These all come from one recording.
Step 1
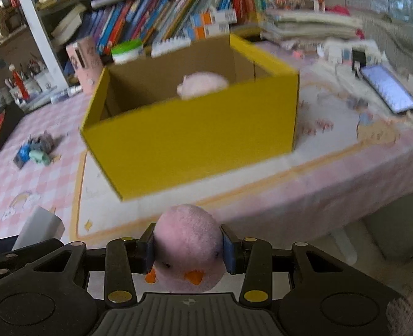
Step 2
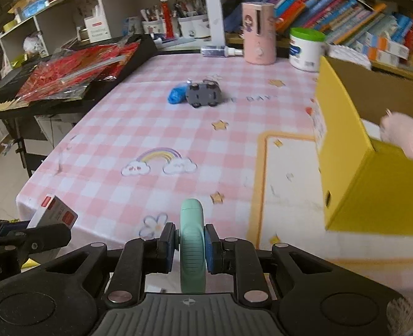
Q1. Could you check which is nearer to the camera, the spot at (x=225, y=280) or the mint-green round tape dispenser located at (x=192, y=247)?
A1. mint-green round tape dispenser located at (x=192, y=247)

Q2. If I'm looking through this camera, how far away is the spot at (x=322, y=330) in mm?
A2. 40

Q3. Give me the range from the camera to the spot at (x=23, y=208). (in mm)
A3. 300

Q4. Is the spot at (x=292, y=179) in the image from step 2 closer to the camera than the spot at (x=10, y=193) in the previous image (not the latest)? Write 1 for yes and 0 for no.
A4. 1

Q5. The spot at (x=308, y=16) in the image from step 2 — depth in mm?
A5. 556

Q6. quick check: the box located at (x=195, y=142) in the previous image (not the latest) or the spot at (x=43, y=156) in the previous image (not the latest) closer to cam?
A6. box located at (x=195, y=142) in the previous image (not the latest)

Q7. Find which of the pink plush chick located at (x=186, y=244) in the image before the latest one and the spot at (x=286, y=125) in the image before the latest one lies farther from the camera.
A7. spot at (x=286, y=125) in the image before the latest one

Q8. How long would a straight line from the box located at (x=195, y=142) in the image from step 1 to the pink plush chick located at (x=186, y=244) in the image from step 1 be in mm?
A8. 165

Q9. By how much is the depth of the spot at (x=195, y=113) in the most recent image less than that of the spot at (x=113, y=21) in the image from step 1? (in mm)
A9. 209

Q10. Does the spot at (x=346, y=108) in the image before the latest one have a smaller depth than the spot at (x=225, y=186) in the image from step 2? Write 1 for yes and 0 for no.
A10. 0

